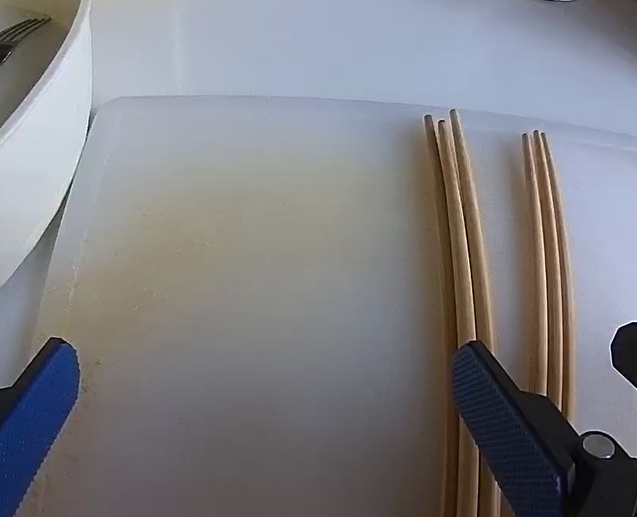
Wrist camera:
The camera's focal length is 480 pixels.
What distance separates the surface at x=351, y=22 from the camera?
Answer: 0.292 m
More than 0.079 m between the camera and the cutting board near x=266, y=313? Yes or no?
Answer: yes
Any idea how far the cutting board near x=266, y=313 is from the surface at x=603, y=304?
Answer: 0.156 m
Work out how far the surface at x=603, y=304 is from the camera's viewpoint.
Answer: 0.197 m
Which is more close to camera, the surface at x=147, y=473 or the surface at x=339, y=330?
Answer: the surface at x=147, y=473
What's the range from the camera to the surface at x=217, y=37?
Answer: 0.267 m
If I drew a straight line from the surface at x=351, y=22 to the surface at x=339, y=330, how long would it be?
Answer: 0.219 m
